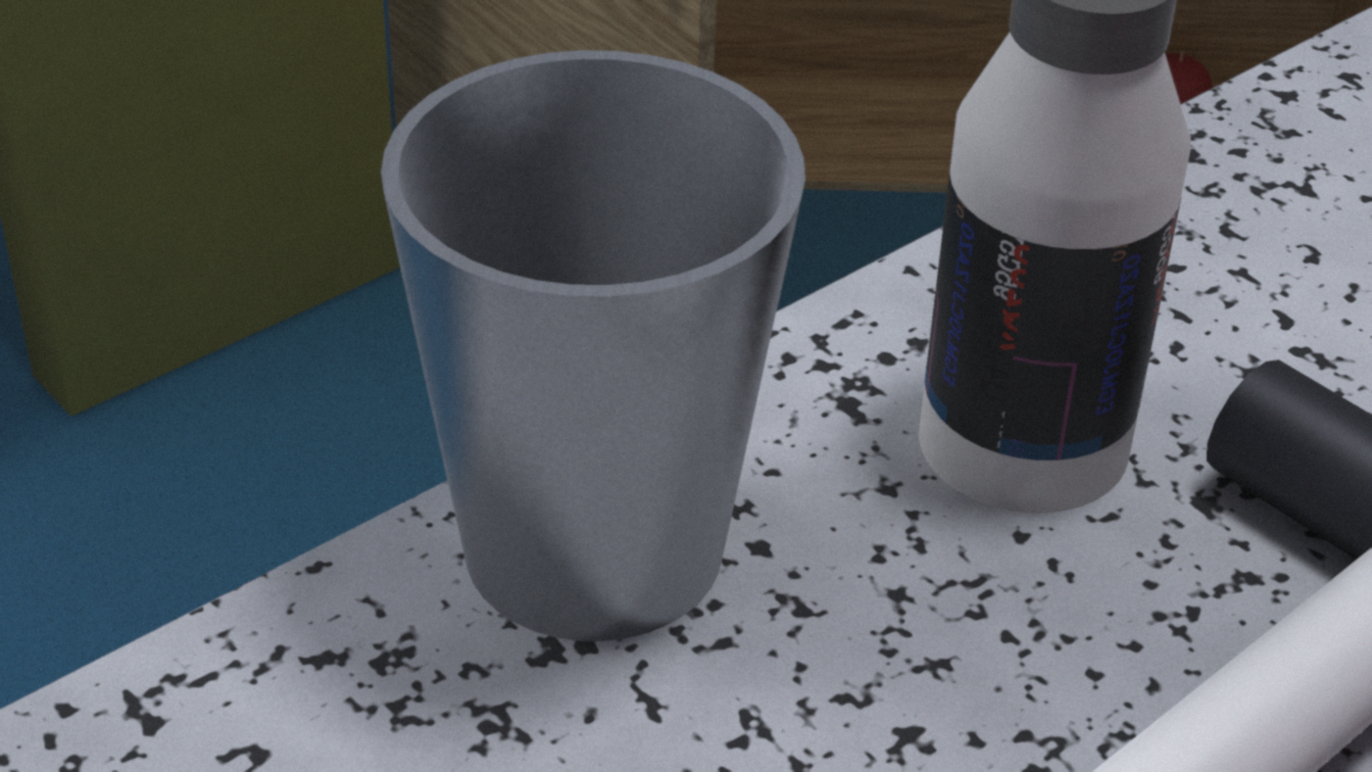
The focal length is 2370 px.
[request] how far is it the cup at pixel (593, 378) to the surface at (819, 418)
Measure in cm.
[reply] about 11.7 cm
[request] From the viewpoint of this shot, is the bottle at pixel (1054, 255) under 30 cm away?
[reply] no
[request] Guess how far the cup at pixel (593, 378) is from the lens. Measure in cm.
[reply] about 41.0 cm
